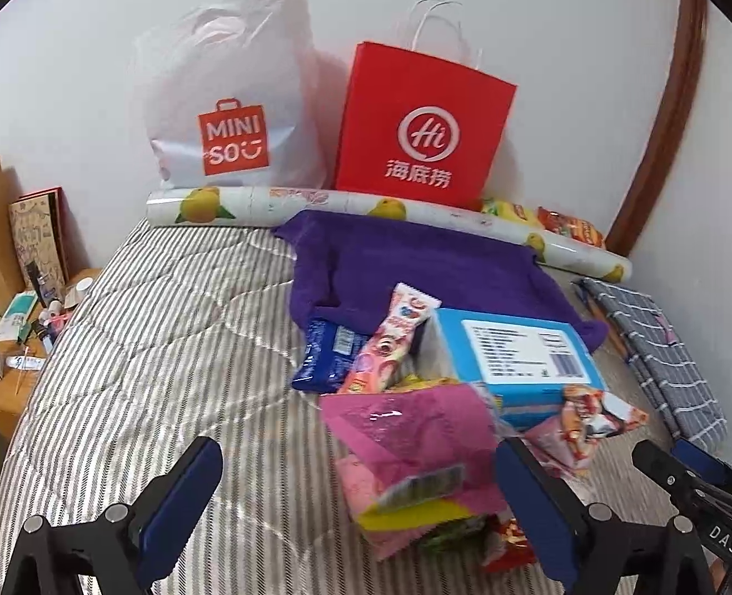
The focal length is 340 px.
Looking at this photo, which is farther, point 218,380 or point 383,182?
point 383,182

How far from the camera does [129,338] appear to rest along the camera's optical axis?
25.6 cm

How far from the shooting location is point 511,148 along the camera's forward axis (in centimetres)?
57.2

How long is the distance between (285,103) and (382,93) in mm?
125

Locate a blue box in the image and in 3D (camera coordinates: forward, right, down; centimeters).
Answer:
(521, 359), at (24.2, 12.0, 4.5)

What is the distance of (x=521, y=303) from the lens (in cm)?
41.5

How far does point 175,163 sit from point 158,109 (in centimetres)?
8.5

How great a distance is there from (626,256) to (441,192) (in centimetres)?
57.5

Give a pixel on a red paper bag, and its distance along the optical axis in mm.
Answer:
(421, 125), 430 mm

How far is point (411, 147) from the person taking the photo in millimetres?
452

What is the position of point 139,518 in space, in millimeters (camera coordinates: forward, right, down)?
(55, -54, 50)

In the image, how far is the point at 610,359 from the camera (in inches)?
14.82

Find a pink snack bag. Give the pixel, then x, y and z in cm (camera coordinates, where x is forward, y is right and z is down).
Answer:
(409, 448), at (13.7, 1.9, 6.5)

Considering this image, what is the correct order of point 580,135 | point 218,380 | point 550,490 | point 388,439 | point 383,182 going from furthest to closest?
point 580,135, point 383,182, point 218,380, point 388,439, point 550,490

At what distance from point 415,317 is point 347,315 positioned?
5.4 cm

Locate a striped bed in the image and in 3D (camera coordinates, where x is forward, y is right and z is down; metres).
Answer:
(159, 348), at (0.257, -0.180, 0.039)

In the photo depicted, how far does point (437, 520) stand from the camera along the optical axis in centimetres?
11.4

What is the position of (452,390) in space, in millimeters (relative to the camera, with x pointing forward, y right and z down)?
(154, 41, 43)

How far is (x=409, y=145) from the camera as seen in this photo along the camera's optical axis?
0.451 meters

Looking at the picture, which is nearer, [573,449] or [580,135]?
[573,449]

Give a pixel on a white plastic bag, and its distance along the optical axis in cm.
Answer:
(232,98), 34.7 cm

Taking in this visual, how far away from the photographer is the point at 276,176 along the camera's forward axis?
429 millimetres

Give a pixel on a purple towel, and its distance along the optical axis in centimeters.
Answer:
(421, 270), 42.6 centimeters
